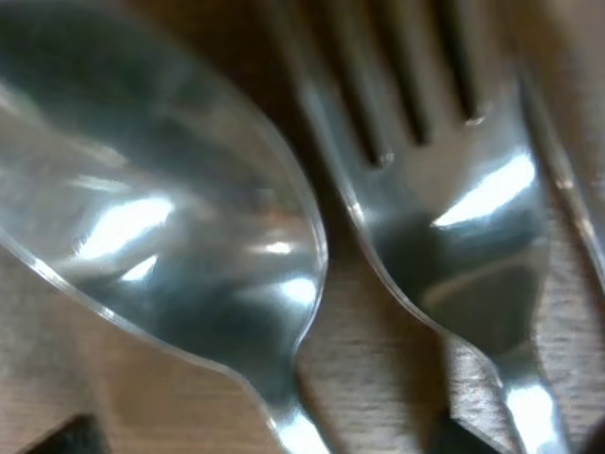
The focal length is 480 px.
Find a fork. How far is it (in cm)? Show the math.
Position in the image: (439, 190)
Edges: (378, 276), (545, 210)
Apparent size = √((545 - 378)² + (276 - 210)²) = 180 px
Real size ≈ 2.7 cm
Distance = focal length · real size / apparent size = 480 · 2.7 / 180 = 7.2 cm
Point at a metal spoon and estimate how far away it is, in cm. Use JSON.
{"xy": [90, 140], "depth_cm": 7.2}
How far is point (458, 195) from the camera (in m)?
0.07
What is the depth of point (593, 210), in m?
0.07
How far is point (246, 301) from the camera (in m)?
0.08
